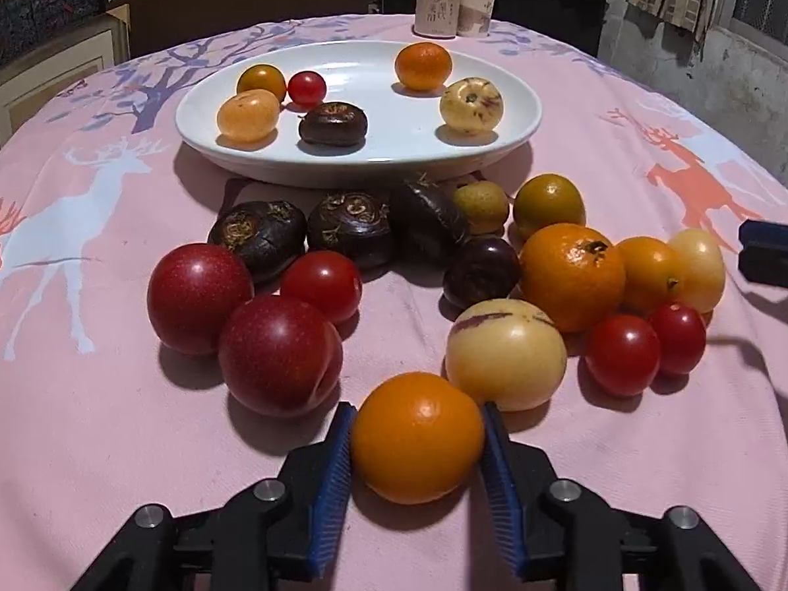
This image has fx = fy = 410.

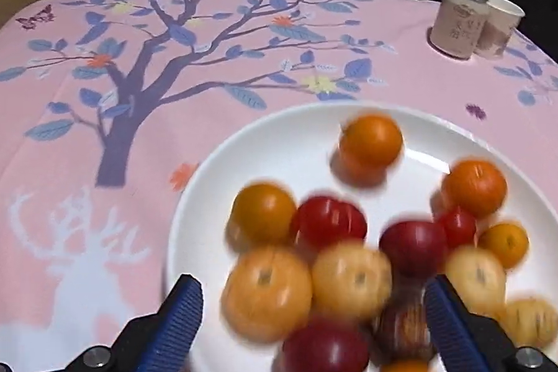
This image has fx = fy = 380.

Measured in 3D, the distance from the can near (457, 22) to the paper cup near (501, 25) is 7.9 cm.
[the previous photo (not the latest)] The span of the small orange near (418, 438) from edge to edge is 3.4 cm.
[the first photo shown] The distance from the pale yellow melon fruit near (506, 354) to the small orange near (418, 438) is 3.9 cm.
